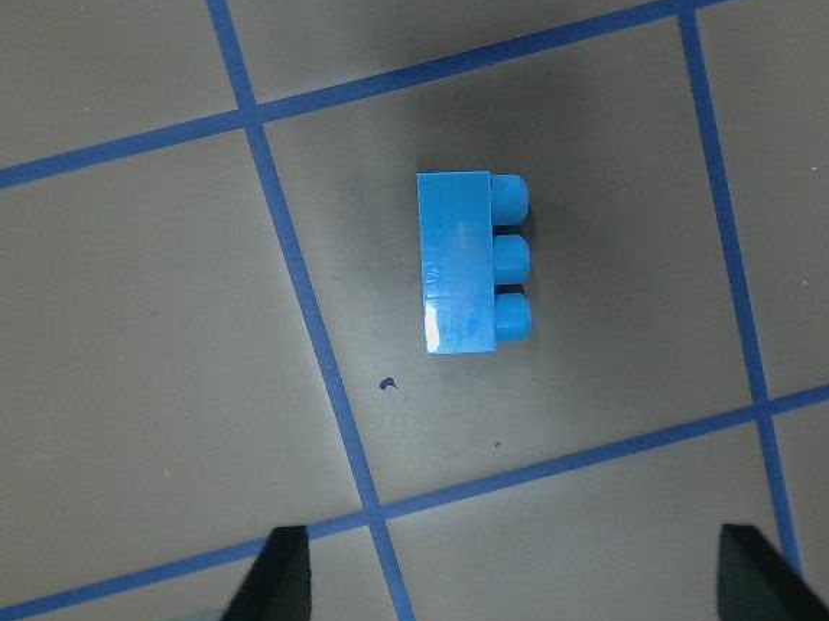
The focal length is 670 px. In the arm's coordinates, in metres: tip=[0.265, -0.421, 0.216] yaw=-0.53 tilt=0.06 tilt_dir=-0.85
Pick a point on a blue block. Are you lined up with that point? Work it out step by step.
Blue block: pixel (464, 259)
Spot straight below the gripper: (471, 359)
Error right in the image ~ -0.002 m
Error up in the image ~ 0.053 m
Image right, in the arm's axes = (cos(yaw), sin(yaw)) = (cos(-0.53), sin(-0.53)) = (0.863, -0.506)
Image up, in the arm's axes = (-sin(yaw), cos(yaw)) = (0.506, 0.863)
Move = error right * image right + error up * image up = -0.002 * (0.863, -0.506) + 0.053 * (0.506, 0.863) = (0.025, 0.047) m
Goal = tip + move = (0.265, -0.421) + (0.025, 0.047) = (0.290, -0.374) m
Length of the move = sqrt(0.025**2 + 0.047**2) = 0.053 m
Lined up (within 0.02 m)? 0.053 >= 0.02, so no
